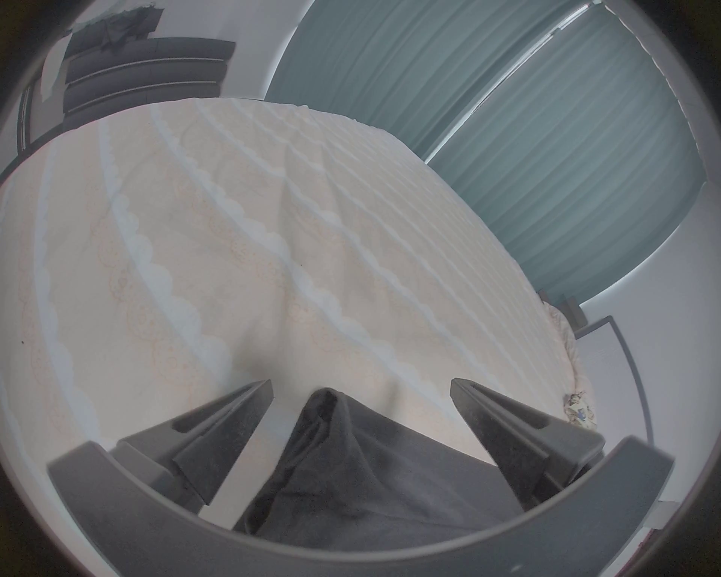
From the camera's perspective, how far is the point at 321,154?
0.273m

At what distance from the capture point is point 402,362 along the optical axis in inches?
5.89

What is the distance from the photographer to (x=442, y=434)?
13.2 centimetres

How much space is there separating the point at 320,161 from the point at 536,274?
179.8 cm

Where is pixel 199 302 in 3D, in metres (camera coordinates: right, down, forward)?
(-0.090, 0.008, 0.091)

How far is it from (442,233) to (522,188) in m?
1.235

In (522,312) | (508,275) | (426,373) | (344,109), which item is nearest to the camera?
(426,373)

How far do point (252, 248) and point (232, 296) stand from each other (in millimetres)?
40

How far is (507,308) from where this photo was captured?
40.1 centimetres

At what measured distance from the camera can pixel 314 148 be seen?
272 mm

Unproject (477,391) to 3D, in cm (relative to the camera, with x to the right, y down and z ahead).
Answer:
(5.2, 4.6, 7.2)

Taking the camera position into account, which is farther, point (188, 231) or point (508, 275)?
point (508, 275)

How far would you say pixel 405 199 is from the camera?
36.0 cm

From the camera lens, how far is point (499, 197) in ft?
3.580

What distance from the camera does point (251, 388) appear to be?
2.96 inches

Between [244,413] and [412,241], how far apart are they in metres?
0.267

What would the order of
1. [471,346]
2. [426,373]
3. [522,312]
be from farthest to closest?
[522,312], [471,346], [426,373]

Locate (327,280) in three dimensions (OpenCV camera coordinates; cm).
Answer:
(-2.5, -0.7, 15.1)

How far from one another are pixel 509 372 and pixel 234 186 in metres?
0.435

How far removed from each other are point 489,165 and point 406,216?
1.245 metres

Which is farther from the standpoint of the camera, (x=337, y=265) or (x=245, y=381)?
(x=337, y=265)

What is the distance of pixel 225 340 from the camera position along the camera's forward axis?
0.090 m

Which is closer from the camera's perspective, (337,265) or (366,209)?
(337,265)
